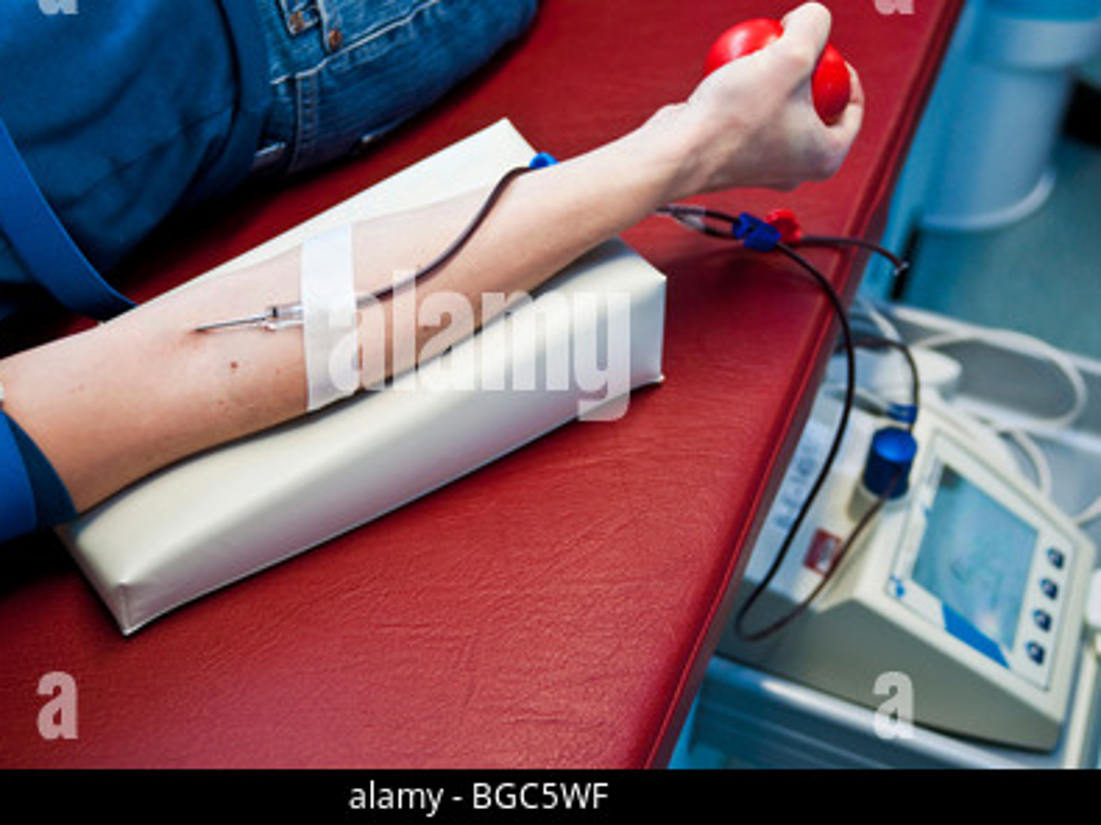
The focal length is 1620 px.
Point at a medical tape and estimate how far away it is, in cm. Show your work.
Location: (330, 316)
Endpoints: (330, 229), (330, 402)
Apparent span = 402 - 229 = 173 px
Actual span ~ 7.5 cm
Depth = focal length * actual span / apparent span = 1620 * 7.5 / 173 = 70.2 cm
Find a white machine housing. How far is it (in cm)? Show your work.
Location: (926, 586)
Endpoints: (776, 505), (1077, 661)
Apparent span = sqrt((1077 - 776)**2 + (661 - 505)**2) = 339 px
Actual span ~ 18.5 cm
Depth = focal length * actual span / apparent span = 1620 * 18.5 / 339 = 88.4 cm
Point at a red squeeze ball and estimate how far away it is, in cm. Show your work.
Location: (767, 34)
Endpoints: (723, 34), (848, 93)
Apparent span = sqrt((848 - 723)**2 + (93 - 34)**2) = 138 px
Actual span ~ 6.6 cm
Depth = focal length * actual span / apparent span = 1620 * 6.6 / 138 = 77.5 cm
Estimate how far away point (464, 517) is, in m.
0.721
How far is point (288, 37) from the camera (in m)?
0.799
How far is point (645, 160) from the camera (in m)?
0.739
